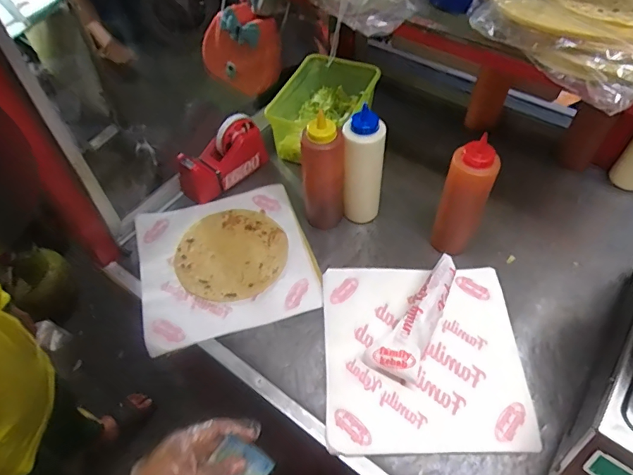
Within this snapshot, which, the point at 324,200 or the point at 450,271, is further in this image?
the point at 324,200

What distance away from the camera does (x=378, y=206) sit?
0.727 meters

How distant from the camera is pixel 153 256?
0.713 metres

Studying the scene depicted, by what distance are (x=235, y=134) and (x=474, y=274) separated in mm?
455

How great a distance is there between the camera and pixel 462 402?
0.546m

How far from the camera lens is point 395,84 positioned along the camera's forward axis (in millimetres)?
979

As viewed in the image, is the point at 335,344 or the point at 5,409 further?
the point at 5,409

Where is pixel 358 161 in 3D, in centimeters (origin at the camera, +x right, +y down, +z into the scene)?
(6.0, -10.9, 62.5)

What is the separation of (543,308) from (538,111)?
1.266 feet

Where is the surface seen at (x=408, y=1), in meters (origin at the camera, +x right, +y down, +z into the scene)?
(0.120, -0.308, 0.571)

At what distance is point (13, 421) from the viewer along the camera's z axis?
72.1 centimetres

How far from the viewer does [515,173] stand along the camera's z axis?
2.839 feet

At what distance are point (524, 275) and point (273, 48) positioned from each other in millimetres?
826

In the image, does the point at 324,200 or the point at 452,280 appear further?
the point at 324,200

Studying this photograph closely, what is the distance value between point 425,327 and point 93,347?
157.2 centimetres

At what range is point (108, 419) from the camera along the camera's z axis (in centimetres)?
150.4

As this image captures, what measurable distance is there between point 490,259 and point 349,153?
27.4cm

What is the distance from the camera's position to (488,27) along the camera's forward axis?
0.488 m

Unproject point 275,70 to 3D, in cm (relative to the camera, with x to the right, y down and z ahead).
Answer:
(-10.9, -44.2, 116.2)

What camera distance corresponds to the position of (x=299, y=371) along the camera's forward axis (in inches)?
22.79

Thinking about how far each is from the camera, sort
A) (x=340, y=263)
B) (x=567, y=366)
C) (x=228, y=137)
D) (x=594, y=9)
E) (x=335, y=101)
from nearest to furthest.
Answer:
(x=594, y=9) → (x=567, y=366) → (x=340, y=263) → (x=228, y=137) → (x=335, y=101)

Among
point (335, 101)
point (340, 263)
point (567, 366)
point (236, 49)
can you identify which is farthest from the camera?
point (236, 49)

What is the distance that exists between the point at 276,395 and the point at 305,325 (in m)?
0.102
